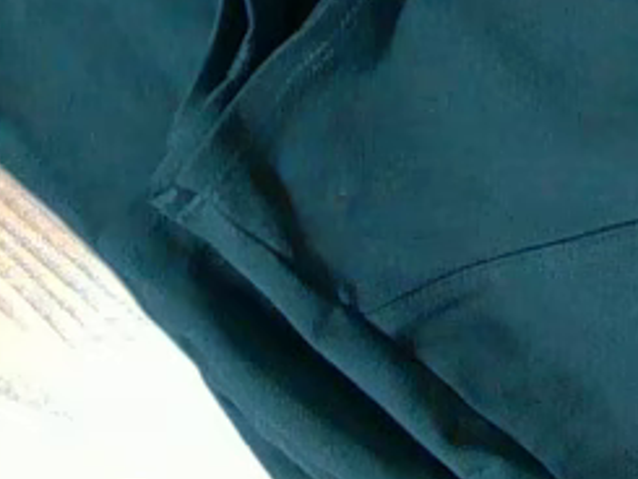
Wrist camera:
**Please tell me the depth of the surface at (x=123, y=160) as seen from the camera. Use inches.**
Close to 11.2 inches.

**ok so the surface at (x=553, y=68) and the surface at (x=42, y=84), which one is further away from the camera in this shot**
The farther one is the surface at (x=42, y=84).

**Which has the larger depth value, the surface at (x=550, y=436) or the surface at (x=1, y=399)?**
It would be the surface at (x=1, y=399).

